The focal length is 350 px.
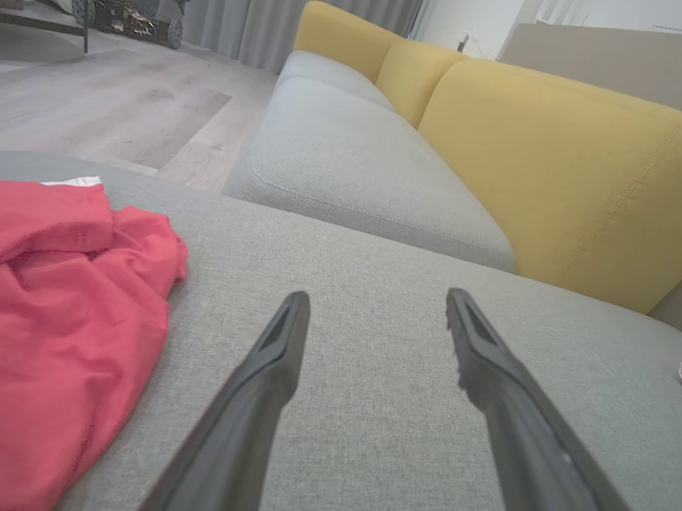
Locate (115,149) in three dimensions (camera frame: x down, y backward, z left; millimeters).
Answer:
(-342, -1188, 723)

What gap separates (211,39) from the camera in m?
3.222

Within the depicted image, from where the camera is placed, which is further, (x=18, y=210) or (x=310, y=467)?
(x=18, y=210)

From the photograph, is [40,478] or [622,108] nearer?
[40,478]

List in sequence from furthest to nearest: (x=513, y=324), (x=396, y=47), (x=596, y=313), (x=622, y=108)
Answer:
1. (x=396, y=47)
2. (x=622, y=108)
3. (x=596, y=313)
4. (x=513, y=324)

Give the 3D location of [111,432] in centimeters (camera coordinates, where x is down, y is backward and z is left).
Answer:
(7.8, -15.6, 10.1)

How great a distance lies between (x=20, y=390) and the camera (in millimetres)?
150

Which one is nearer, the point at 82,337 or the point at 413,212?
the point at 82,337

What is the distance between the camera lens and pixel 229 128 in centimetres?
171.7

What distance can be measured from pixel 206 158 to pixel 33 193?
1.201 metres

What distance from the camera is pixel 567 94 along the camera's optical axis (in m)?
0.733

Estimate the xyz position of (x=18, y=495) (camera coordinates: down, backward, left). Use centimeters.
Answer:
(8.0, -11.6, 10.8)

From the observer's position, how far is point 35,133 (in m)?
1.105

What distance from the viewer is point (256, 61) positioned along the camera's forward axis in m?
3.345

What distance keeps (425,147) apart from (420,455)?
101.0 centimetres

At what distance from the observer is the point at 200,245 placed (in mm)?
296

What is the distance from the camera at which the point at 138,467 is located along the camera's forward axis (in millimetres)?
154

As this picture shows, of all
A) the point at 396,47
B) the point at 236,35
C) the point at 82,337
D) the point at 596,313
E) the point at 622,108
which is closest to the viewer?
the point at 82,337

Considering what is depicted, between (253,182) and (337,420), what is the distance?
1.440 feet

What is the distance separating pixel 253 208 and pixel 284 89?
887mm

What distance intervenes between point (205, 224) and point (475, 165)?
0.866 meters

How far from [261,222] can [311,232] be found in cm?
5.4

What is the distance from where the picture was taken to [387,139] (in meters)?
0.922
